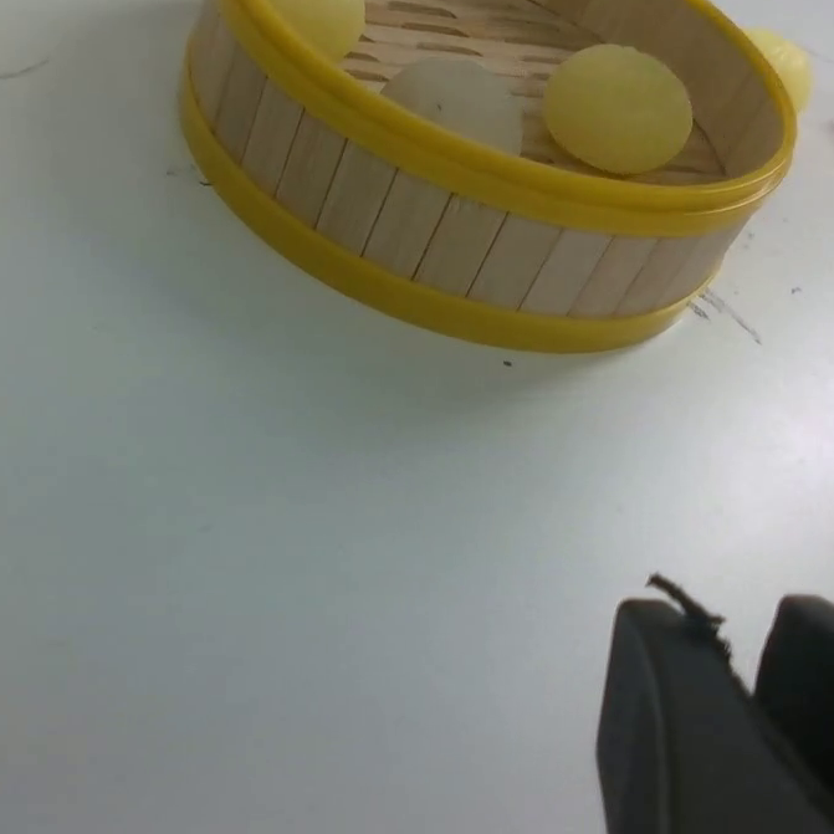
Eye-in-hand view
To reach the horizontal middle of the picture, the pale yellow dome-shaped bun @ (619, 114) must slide left.
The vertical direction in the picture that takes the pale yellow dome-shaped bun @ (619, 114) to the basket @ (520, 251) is down.
